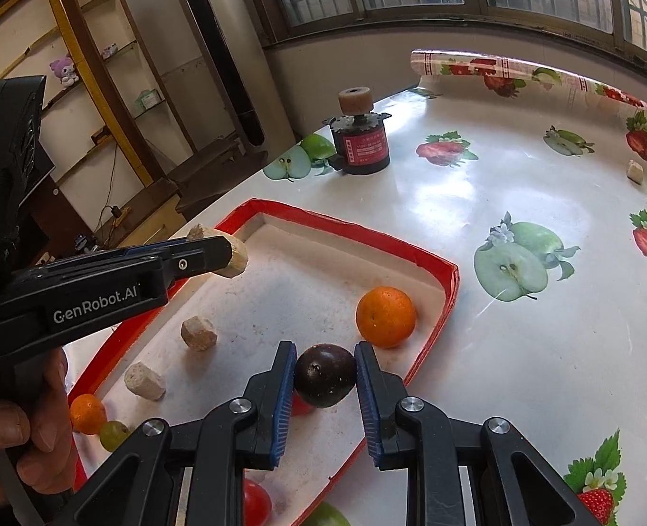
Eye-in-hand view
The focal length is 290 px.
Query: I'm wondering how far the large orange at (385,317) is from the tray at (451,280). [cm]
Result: 4.4 cm
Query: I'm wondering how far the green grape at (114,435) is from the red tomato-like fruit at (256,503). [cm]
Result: 12.5 cm
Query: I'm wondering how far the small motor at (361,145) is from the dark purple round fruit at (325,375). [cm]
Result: 24.6 cm
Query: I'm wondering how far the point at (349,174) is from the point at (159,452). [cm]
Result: 31.1 cm
